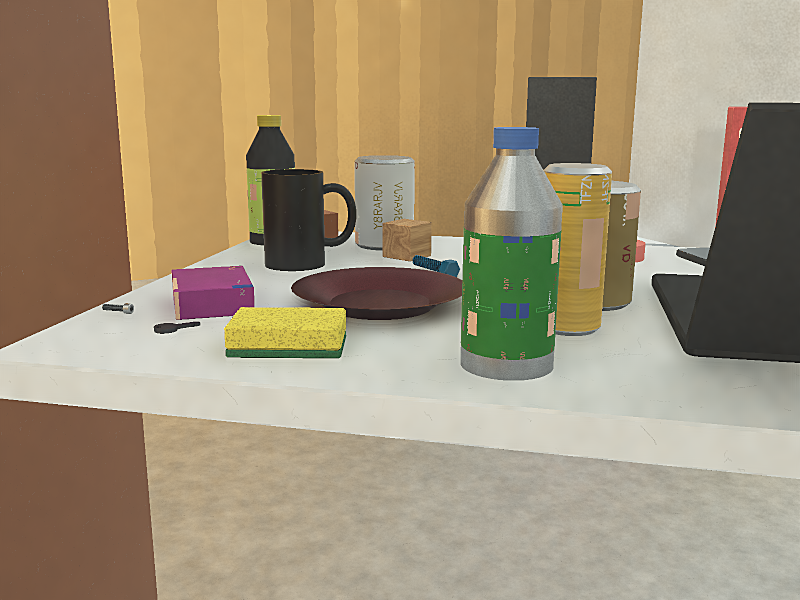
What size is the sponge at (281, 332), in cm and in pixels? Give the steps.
Real size ≈ 8.8 cm
Edge pixels: (224, 332), (345, 333)
Size in the image = √((345 - 224)² + (333 - 332)²) = 121 px
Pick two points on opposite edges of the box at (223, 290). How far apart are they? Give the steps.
Real size ≈ 6.8 cm
Edge pixels: (173, 294), (253, 289)
Size in the image = √((253 - 173)² + (294 - 289)²) = 80 px
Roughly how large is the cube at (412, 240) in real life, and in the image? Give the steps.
Real size ≈ 5.5 cm
Edge pixels: (383, 240), (430, 240)
Size in the image = 430 - 383 = 47 px
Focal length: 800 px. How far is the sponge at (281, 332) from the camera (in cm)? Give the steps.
Depth = focal length × real size / size in the image = 800 × 8.8 / 121 = 58.2 cm
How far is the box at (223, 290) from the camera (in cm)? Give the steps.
Depth = focal length × real size / size in the image = 800 × 6.8 / 80 = 68.0 cm
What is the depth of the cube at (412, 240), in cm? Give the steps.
Depth = focal length × real size / size in the image = 800 × 5.5 / 47 = 93.6 cm
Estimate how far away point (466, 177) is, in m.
4.907
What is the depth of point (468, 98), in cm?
478.7
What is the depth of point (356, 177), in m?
0.977
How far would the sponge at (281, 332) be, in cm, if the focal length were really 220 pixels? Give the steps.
Depth = focal length × real size / size in the image = 220 × 8.8 / 121 = 16.0 cm
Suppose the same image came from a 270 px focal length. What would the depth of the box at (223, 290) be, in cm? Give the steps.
Depth = focal length × real size / size in the image = 270 × 6.8 / 80 = 22.9 cm
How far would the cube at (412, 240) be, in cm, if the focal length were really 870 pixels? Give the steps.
Depth = focal length × real size / size in the image = 870 × 5.5 / 47 = 101.8 cm
